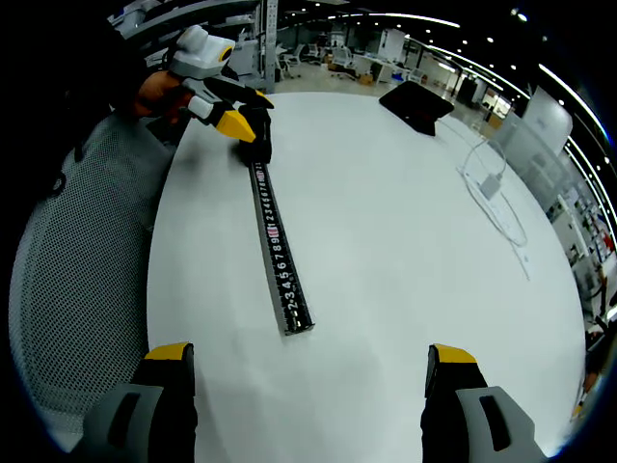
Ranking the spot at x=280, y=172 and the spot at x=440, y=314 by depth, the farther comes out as the spot at x=280, y=172.
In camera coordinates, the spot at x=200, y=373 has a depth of 5 inches.
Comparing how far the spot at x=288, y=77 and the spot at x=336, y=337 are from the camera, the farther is the spot at x=288, y=77.
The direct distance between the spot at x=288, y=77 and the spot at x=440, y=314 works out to 157 inches.
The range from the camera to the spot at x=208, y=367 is 6 inches.
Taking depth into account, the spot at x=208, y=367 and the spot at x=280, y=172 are 10 inches apart.
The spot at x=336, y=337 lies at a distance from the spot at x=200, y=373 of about 5 inches.
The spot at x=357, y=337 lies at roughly 7 inches from the camera.
